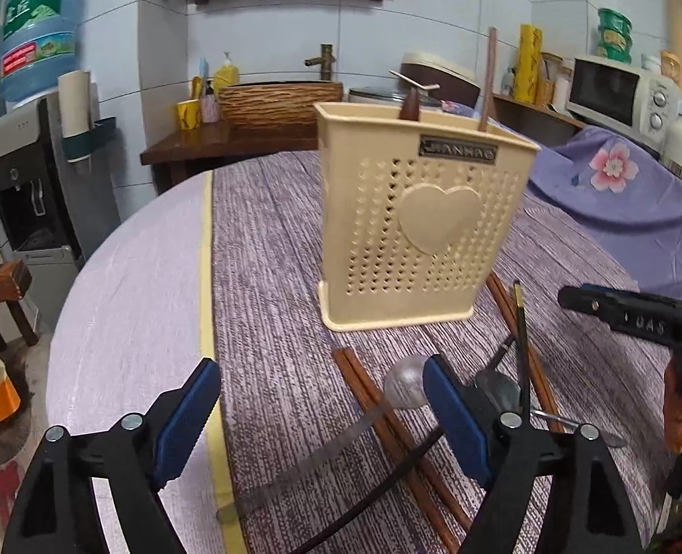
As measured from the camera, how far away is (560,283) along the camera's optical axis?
0.299 m

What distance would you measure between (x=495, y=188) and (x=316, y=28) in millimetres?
1138

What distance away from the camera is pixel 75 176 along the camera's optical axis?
54.4 centimetres

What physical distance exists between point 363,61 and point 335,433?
1236 millimetres

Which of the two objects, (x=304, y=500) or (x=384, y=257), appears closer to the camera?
(x=304, y=500)

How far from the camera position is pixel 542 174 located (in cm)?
67.2

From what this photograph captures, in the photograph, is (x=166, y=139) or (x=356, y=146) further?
(x=166, y=139)

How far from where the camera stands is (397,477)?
0.470 ft

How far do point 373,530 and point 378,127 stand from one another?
8.20 inches

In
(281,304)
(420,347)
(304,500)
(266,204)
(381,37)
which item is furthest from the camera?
(381,37)

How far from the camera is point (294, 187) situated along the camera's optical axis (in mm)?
442

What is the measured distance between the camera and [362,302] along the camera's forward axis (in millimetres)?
219

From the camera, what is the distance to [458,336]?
23.4cm

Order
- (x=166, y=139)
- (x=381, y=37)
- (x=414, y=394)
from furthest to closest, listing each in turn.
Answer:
(x=381, y=37), (x=166, y=139), (x=414, y=394)

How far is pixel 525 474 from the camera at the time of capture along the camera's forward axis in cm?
4.8

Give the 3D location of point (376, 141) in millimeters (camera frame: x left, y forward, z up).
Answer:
(-18, 143, 68)

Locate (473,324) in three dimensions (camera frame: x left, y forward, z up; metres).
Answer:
(-0.116, 0.245, -0.041)

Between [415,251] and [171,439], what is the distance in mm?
172

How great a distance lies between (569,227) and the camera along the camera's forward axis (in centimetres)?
43.7

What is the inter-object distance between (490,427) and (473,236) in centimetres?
15.4

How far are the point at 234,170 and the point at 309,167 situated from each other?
0.134m

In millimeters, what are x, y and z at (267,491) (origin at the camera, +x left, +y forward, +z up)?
(38, 132, -117)

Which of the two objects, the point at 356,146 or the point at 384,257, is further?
the point at 384,257
